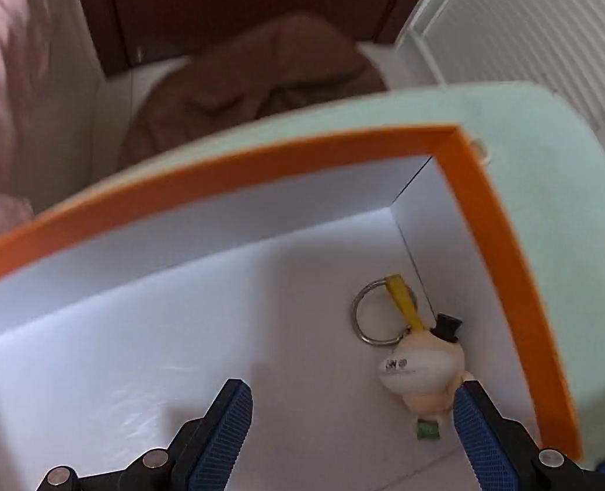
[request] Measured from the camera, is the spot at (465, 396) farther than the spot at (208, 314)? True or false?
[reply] false
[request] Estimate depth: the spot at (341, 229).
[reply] roughly 6.5 inches
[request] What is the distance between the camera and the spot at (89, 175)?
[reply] roughly 27.0 inches
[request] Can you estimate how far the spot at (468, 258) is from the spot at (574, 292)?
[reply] roughly 4.8 inches
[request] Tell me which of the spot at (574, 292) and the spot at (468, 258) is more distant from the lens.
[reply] the spot at (574, 292)
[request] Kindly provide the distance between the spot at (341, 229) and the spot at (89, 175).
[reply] roughly 28.9 inches
